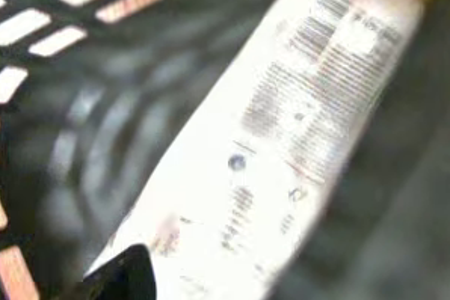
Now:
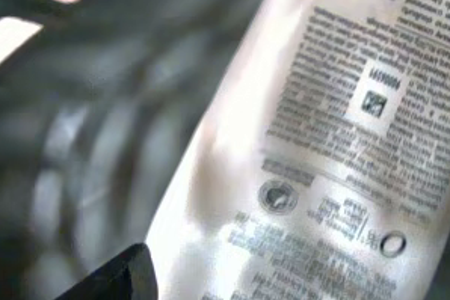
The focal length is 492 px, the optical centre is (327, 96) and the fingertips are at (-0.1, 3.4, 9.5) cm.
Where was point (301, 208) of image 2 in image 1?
[249, 170]
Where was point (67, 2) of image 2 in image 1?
[109, 21]
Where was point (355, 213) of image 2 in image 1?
[279, 175]
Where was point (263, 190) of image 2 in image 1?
[229, 158]
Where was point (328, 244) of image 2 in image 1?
[261, 192]
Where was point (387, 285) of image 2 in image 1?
[290, 218]
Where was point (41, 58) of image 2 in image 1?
[79, 52]
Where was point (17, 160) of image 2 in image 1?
[47, 119]
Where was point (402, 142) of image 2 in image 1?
[310, 139]
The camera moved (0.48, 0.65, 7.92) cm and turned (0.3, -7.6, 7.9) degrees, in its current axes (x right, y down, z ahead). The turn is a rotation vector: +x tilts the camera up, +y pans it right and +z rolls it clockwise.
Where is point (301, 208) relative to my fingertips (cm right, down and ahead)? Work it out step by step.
Match in image 1: (249, 170)
Lens distortion: small
Corrected for the turn = (249, 170) rotated by (-0.3, 7.6, -7.9) degrees = (326, 177)
Parallax in y = 177 - 208 = -31 px
Pixels from centre = 177 - 96 = 81 px
Depth = (focal length × move down - pixels from centre × move ahead) / parallax = (492 × 0.65 - 81 × 7.92) / (-31) = (319.8 - 641.52) / (-31) = -321.72 / (-31) = 10.4 cm
Right of the camera = (x - centre x) × depth / focal length = (301 - 327) × 10.4 / 492 = -0.5 cm
Down from the camera = (y - centre y) × depth / focal length = (208 - 96) × 10.4 / 492 = 2.4 cm
From the fingertips = (right, down, depth) - fingertips = (-0.5, 2.4, 10.4) - (-0.1, 3.4, 9.5) = (-0.4, -1.0, 0.9) cm
Would closing now pinch that exact spot? maybe
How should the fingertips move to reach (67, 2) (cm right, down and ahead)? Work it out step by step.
Match in image 1: (109, 21)
Lens distortion: small
Corrected for the turn = (109, 21) rotated by (-0.3, 7.6, -7.9) degrees = (176, 52)
Parallax in x = 176 - 67 = 109 px
Pixels from centre = 176 - 327 = -151 px
Depth = (focal length × move right - pixels from centre × move ahead) / parallax = (492 × 0.48 - (-151) × 7.92) / 109 = (236.16 - (-1195.92)) / 109 = 1432.08 / 109 = 13.1 cm
Right of the camera = (x - centre x) × depth / focal length = (67 - 327) × 13.1 / 492 = -6.9 cm
Down from the camera = (y - centre y) × depth / focal length = (2 - 96) × 13.1 / 492 = -2.5 cm
From the fingertips = (right, down, depth) - fingertips = (-6.9, -2.5, 13.1) - (-0.1, 3.4, 9.5) = (-6.8, -5.9, 3.6) cm
Would closing now pinch that exact spot? no
